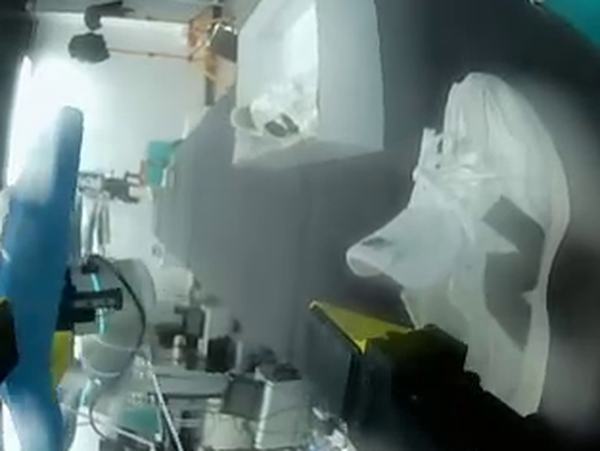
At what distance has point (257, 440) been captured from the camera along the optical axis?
1964 mm

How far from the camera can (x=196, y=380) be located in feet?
7.280

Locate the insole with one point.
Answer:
(41,275)

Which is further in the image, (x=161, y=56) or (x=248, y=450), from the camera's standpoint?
(x=161, y=56)

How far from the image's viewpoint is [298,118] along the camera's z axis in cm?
60.9

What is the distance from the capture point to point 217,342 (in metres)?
2.493

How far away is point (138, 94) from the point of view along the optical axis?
4.451m

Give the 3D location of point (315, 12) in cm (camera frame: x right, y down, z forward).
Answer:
(3.3, -25.5, 45.3)

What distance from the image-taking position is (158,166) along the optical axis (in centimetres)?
292.7

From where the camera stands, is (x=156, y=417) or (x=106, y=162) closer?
(x=156, y=417)

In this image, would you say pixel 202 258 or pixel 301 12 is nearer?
pixel 301 12

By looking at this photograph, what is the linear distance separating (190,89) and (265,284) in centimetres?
448.2

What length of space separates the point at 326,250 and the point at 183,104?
460.9cm

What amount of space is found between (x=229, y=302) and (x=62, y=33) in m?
4.653

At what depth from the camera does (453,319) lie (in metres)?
0.267

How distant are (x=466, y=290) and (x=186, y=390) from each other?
2.272 metres

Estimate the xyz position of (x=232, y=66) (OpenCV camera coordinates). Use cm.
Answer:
(-71.2, -180.3, 432.0)

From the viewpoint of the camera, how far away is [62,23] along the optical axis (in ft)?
12.979
